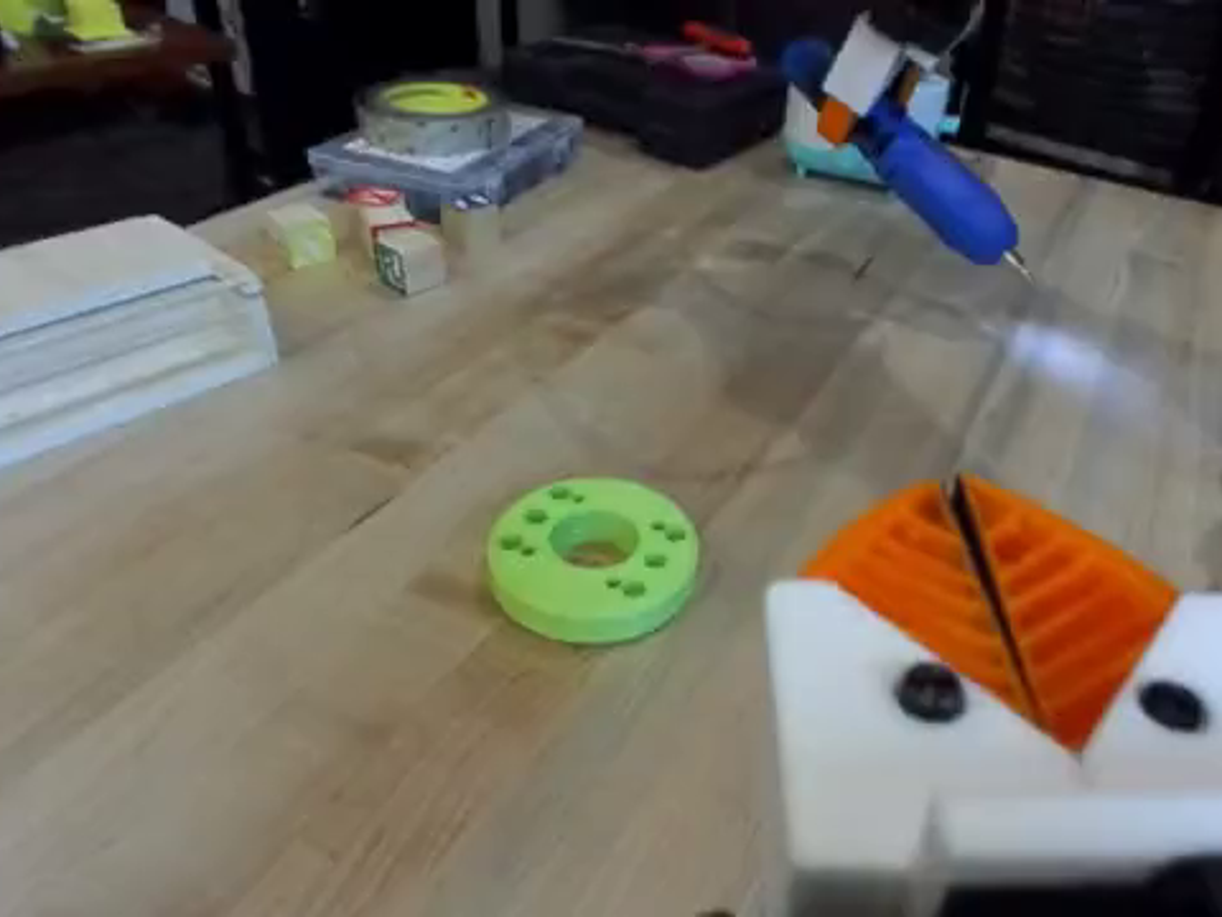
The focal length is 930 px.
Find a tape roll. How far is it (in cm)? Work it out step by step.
Position in the image: (421, 115)
Edge pixels: (360, 117), (507, 117)
Apparent size = 507 - 360 = 147 px
True size: about 10.7 cm
Depth = focal length * true size / apparent size = 930 * 10.7 / 147 = 67.7 cm
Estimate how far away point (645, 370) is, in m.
0.54
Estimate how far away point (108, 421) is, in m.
0.46
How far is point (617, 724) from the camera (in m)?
0.34
